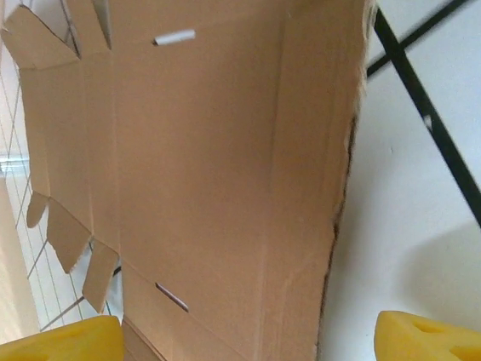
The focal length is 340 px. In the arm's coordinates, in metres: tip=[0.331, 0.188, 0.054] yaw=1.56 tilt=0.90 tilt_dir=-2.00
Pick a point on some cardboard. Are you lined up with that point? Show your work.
Cardboard: pixel (190, 140)
Going straight down, the gripper lands at: (334, 292)
Error right in the picture ≈ -0.083 m
Error up in the picture ≈ 0.058 m
Picture right, in the arm's axes = (cos(yaw), sin(yaw)) = (cos(1.56), sin(1.56)) = (0.011, 1.000)
Picture up, in the arm's axes = (-sin(yaw), cos(yaw)) = (-1.000, 0.011)
Move = error right · picture right + error up · picture up = -0.083 · (0.011, 1.000) + 0.058 · (-1.000, 0.011) = (-0.059, -0.082) m
New position = tip + move = (0.331, 0.188) + (-0.059, -0.082) = (0.272, 0.106) m
Distance to move = √((-0.059)² + (-0.082)²) = 0.101 m
Lined up (within 0.02 m)? 0.101 ≥ 0.02, so no
